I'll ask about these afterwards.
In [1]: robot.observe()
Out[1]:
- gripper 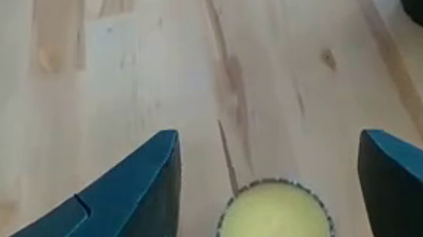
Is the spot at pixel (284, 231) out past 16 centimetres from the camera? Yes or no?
Yes.
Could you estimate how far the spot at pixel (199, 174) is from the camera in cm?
The depth of the spot at pixel (199, 174) is 31.8 centimetres.
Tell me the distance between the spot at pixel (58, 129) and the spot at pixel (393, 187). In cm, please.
Straight-line distance, the spot at pixel (58, 129) to the spot at pixel (393, 187): 29.0 centimetres.
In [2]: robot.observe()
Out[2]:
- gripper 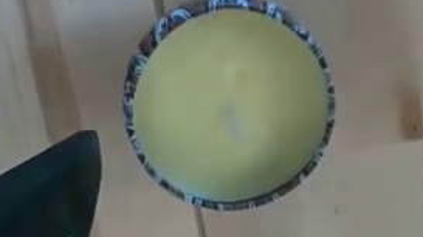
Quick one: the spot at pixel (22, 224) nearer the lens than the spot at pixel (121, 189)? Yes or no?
Yes.
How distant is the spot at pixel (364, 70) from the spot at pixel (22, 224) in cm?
The Euclidean distance from the spot at pixel (22, 224) to the spot at pixel (364, 70) measures 13.4 centimetres.
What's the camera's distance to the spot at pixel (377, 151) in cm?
Relative to the camera, the spot at pixel (377, 151) sits at a depth of 18.4 centimetres.
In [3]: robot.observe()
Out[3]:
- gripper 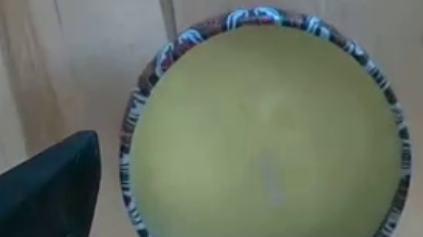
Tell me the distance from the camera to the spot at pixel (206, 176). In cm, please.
The camera sees the spot at pixel (206, 176) at a depth of 11.2 centimetres.
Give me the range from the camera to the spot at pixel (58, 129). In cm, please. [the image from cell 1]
From the lens, the spot at pixel (58, 129) is about 34.9 centimetres away.
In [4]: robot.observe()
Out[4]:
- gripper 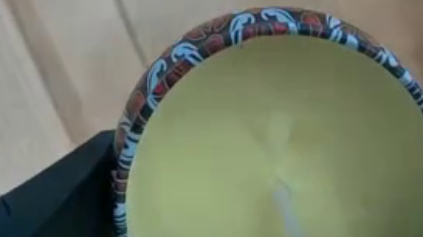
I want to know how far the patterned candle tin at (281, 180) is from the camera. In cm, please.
The range from the camera to the patterned candle tin at (281, 180) is 9.2 centimetres.
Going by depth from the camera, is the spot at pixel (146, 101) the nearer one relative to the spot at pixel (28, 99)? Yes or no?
Yes.
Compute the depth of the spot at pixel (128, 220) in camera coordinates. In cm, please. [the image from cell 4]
The spot at pixel (128, 220) sits 8.7 centimetres from the camera.
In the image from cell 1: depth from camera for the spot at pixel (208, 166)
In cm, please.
Along the camera's viewing axis, the spot at pixel (208, 166) is 32.0 centimetres out.
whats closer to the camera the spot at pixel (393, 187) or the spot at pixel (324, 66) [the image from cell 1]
Out of the spot at pixel (393, 187) and the spot at pixel (324, 66), closest to the camera is the spot at pixel (393, 187).
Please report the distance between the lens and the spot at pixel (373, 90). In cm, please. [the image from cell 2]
The spot at pixel (373, 90) is at a depth of 17.8 centimetres.
